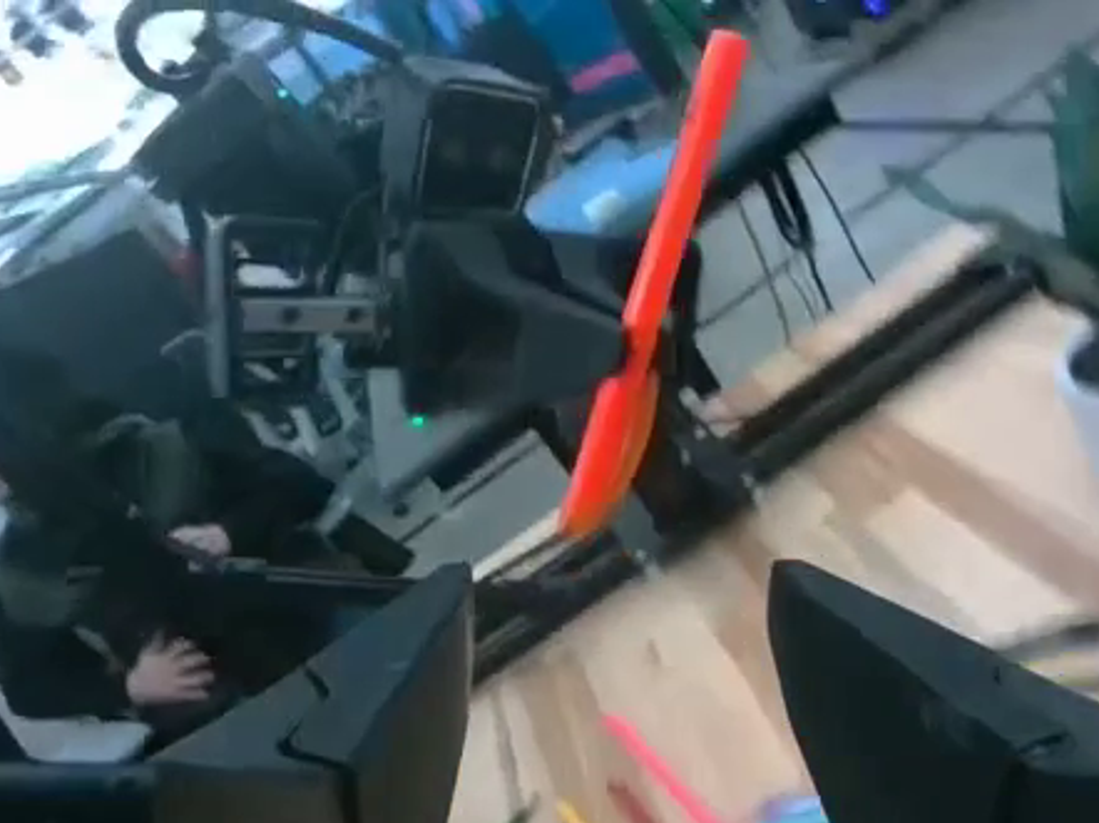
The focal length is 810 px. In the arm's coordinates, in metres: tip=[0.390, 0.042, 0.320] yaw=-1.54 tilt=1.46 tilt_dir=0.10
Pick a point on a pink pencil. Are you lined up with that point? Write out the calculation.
Pink pencil: at (699, 811)
Where the gripper would land, going straight down: below the image
Error right in the image ~ -0.109 m
Error up in the image ~ 0.235 m
Image right, in the arm's axes = (cos(yaw), sin(yaw)) = (cos(-1.54), sin(-1.54)) = (0.031, -1.000)
Image up, in the arm's axes = (-sin(yaw), cos(yaw)) = (1.000, 0.031)
Move = error right * image right + error up * image up = -0.109 * (0.031, -1.000) + 0.235 * (1.000, 0.031) = (0.232, 0.116) m
New position = tip + move = (0.390, 0.042) + (0.232, 0.116) = (0.622, 0.158) m
Length of the move = sqrt(0.232**2 + 0.116**2) = 0.259 m
Lined up (within 0.02 m)? 0.259 >= 0.02, so no
